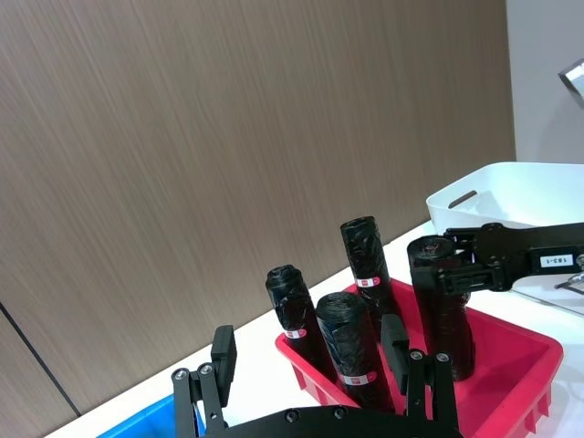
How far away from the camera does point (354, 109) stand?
62.8cm

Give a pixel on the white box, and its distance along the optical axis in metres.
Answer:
(497, 188), 0.632 metres

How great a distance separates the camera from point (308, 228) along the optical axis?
24.90 inches

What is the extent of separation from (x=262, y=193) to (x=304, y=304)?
0.783 ft

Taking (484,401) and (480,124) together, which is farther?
(480,124)

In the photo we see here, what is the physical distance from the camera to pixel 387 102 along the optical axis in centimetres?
65.6

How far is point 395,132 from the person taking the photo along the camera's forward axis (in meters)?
0.678

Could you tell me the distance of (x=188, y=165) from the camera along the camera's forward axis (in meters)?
0.521

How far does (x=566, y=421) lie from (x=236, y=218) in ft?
1.487

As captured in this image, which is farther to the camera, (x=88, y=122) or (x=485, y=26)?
(x=485, y=26)

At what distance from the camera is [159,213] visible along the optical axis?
514 mm

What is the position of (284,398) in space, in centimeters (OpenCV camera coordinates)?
(-1.1, 22.8, 44.2)

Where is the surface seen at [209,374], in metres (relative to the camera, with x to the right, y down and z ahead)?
(-0.038, 0.072, 0.160)

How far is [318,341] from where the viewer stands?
41.2cm

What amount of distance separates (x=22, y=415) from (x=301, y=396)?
1.247ft

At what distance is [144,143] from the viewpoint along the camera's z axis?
0.489m

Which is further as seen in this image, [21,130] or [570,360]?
[21,130]

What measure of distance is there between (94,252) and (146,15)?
1.049 ft
